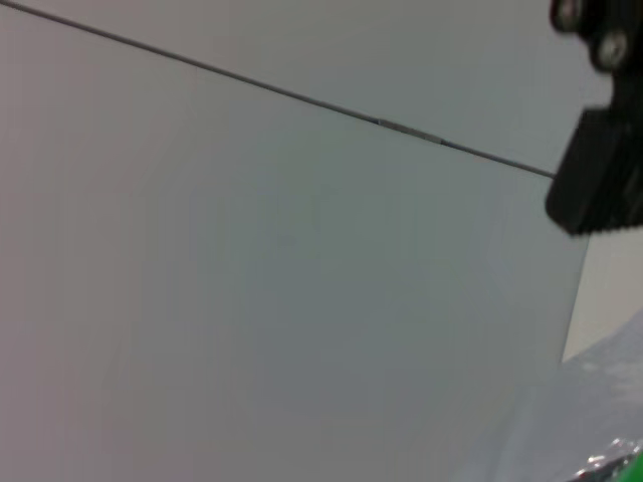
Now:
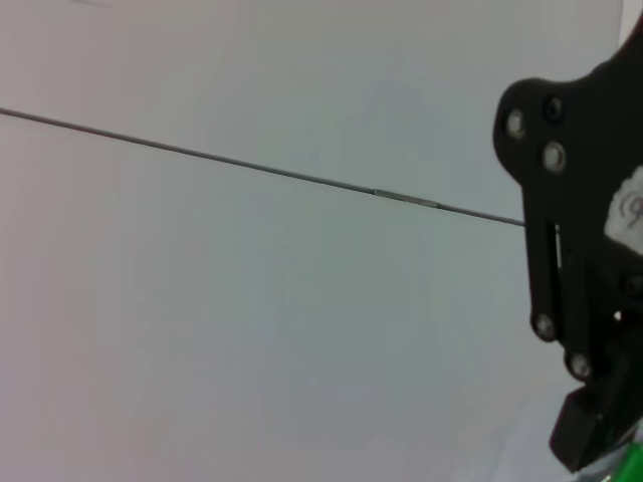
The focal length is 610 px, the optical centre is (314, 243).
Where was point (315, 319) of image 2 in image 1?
[307, 246]
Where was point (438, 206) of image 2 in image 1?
[442, 142]
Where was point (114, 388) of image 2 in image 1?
[98, 296]
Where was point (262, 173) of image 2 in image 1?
[264, 92]
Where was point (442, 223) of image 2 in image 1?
[444, 160]
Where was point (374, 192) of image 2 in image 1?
[378, 122]
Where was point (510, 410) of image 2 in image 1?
[494, 350]
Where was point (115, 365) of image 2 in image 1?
[100, 273]
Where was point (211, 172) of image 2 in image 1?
[211, 86]
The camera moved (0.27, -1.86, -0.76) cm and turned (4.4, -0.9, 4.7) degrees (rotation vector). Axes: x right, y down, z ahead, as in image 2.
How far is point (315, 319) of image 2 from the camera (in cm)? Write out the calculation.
Same point in image 1: (307, 246)
Lens distortion: small
Corrected for the turn = (307, 246) rotated by (-4.4, 0.9, -4.7) degrees = (319, 293)
Parallax in y = 293 - 319 = -26 px
Pixels from centre = 293 - 243 = 50 px
Depth = (focal length * move down - pixels from centre * move ahead) / parallax = (610 * (-1.86) - 50 * (-0.76)) / (-26) = (-1134.6 - (-38)) / (-26) = -1096.6 / (-26) = 42.2 cm
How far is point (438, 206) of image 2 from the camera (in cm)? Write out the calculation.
Same point in image 1: (442, 142)
Lens distortion: small
Corrected for the turn = (442, 142) rotated by (-4.4, 0.9, -4.7) degrees = (444, 179)
Parallax in y = 179 - 206 = -27 px
Pixels from centre = 179 - 243 = -64 px
Depth = (focal length * move down - pixels from centre * move ahead) / parallax = (610 * (-1.86) - (-64) * (-0.76)) / (-27) = (-1134.6 - 48.64) / (-27) = -1183.24 / (-27) = 43.8 cm
